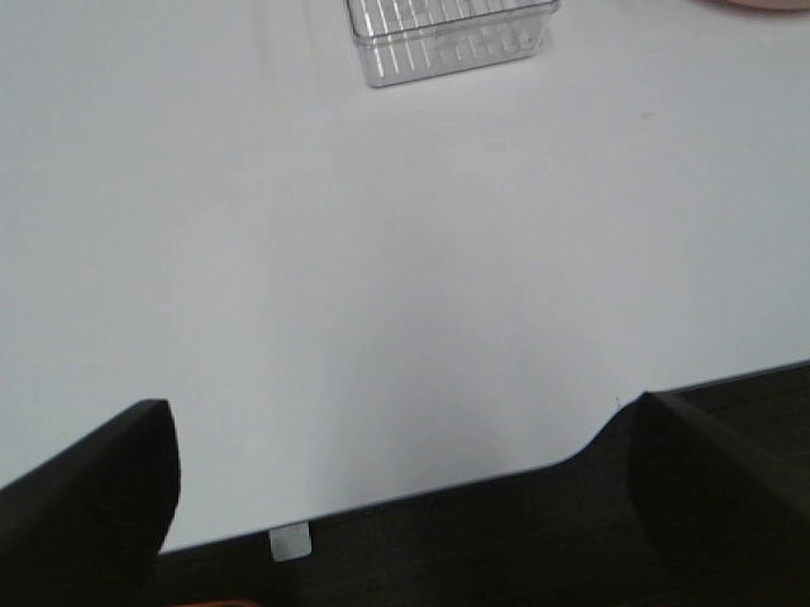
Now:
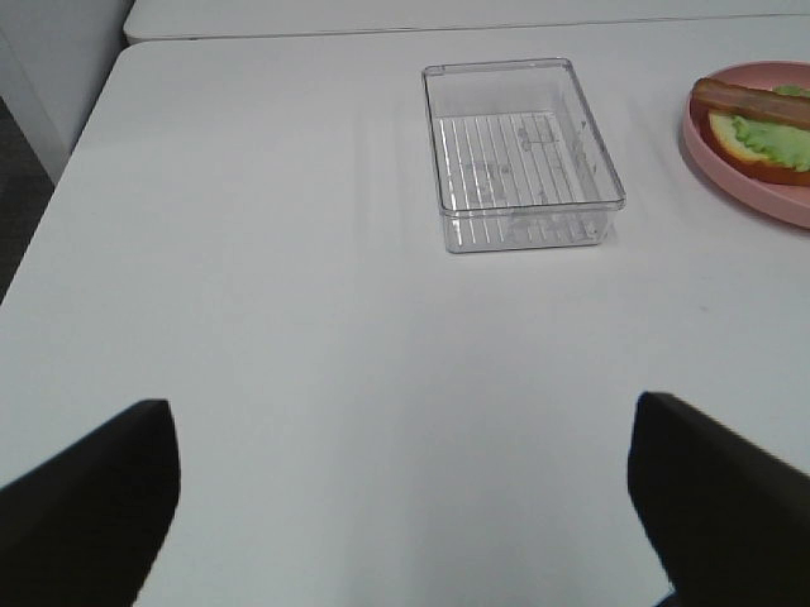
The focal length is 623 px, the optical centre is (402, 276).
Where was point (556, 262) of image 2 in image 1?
[490, 83]
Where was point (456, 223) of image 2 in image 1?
[374, 51]
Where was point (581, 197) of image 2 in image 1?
[512, 2]
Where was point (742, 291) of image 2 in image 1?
[686, 88]
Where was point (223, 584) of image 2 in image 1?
[189, 474]
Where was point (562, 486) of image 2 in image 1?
[517, 322]
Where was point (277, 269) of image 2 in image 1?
[179, 134]
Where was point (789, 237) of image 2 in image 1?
[733, 19]
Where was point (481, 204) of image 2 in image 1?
[400, 23]
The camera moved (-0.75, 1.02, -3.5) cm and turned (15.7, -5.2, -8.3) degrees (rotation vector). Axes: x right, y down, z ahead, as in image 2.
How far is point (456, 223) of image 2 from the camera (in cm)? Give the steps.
In image 1: (374, 51)
Lens distortion: small
Corrected for the turn = (374, 51) rotated by (-15.7, 5.2, 8.3) degrees = (450, 232)
Parallax in y = 232 − 223 = 9 px, too small to triangulate
Estimated depth ≈ 46.8 cm
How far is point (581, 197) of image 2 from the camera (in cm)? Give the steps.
In image 1: (512, 2)
Lens distortion: small
Corrected for the turn = (512, 2) rotated by (-15.7, 5.2, 8.3) degrees = (586, 205)
Parallax in y = 205 − 197 = 8 px, too small to triangulate
Estimated depth ≈ 51.8 cm
